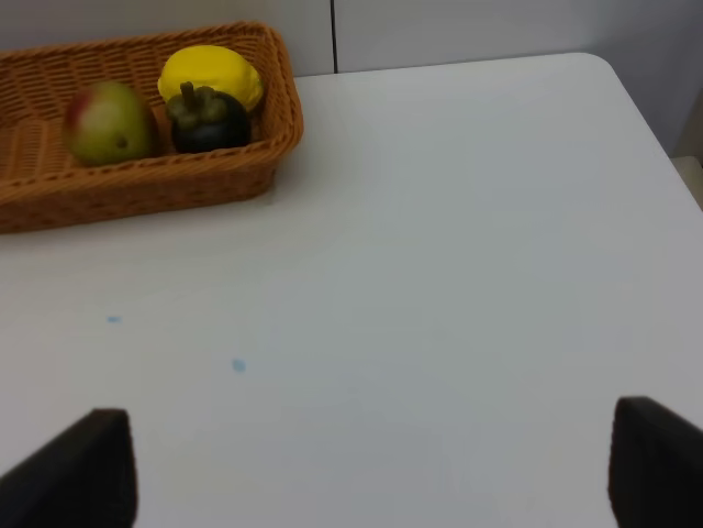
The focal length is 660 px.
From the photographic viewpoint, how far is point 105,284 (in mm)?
489

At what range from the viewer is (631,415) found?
0.110 m

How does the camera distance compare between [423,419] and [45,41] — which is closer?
[423,419]

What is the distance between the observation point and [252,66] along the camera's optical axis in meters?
0.627

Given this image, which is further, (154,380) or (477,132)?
(477,132)

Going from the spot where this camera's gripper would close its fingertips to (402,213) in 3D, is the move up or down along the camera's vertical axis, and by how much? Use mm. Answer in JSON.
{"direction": "up", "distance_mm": 74}

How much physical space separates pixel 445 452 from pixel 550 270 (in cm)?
16.6

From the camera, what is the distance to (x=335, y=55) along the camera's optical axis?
65.9 centimetres

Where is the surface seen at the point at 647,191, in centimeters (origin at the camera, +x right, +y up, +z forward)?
(23.7, 6.1, 53.3)

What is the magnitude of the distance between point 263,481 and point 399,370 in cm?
11.0

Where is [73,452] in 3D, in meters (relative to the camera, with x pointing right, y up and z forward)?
(-0.041, -0.027, 0.099)

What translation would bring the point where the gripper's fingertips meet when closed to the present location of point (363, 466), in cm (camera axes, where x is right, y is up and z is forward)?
(0.2, -8.5, 26.9)

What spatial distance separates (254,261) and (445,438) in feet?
0.642

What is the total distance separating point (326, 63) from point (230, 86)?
0.451ft

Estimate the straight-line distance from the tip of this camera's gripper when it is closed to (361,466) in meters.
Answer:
0.282

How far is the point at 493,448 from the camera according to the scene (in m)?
0.394

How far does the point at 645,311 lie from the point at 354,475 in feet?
0.755

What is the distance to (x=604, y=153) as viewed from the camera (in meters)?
0.566

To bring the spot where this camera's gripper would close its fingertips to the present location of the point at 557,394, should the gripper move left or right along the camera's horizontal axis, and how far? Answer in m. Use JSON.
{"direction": "right", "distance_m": 0.124}

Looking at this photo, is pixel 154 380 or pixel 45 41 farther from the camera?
pixel 45 41

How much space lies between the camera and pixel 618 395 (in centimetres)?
41.5

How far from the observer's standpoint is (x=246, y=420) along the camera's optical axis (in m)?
0.411

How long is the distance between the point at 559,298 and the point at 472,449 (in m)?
0.134

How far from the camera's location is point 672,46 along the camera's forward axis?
0.682 m

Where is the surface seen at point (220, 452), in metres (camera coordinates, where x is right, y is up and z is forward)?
(-0.078, -0.110, 0.398)
